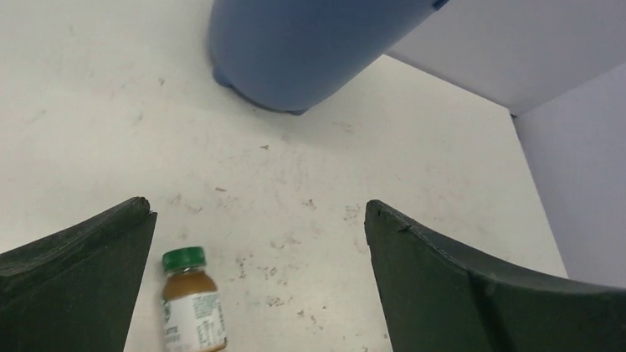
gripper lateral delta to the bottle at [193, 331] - Left by 58 millimeters
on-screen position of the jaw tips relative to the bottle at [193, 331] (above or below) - Above
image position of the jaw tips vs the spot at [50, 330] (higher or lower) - Higher
